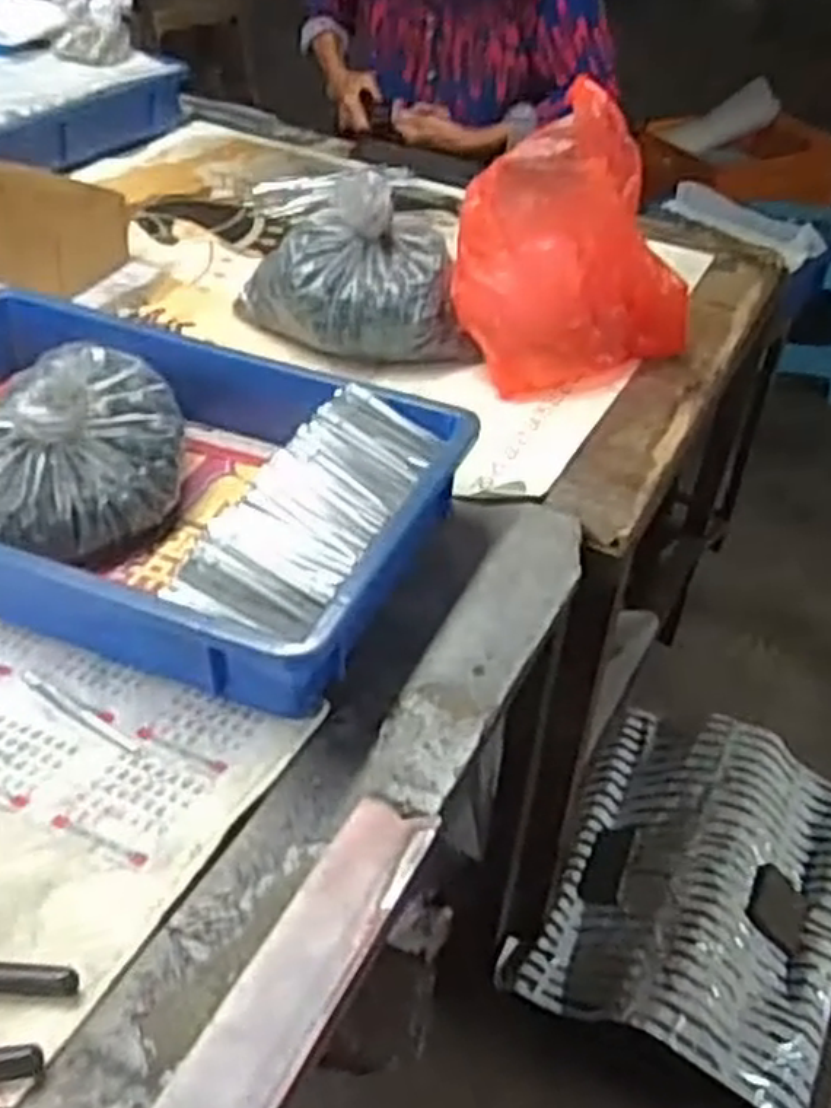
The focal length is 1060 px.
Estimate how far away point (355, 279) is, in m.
0.90
